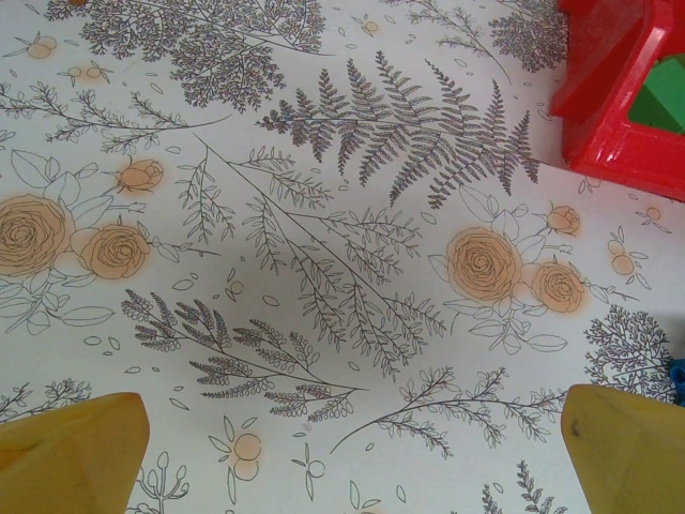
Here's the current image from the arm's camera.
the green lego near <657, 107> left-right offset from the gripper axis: right 6.5 inches
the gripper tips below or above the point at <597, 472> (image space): above
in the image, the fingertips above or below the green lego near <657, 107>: below
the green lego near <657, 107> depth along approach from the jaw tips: 6.5 inches
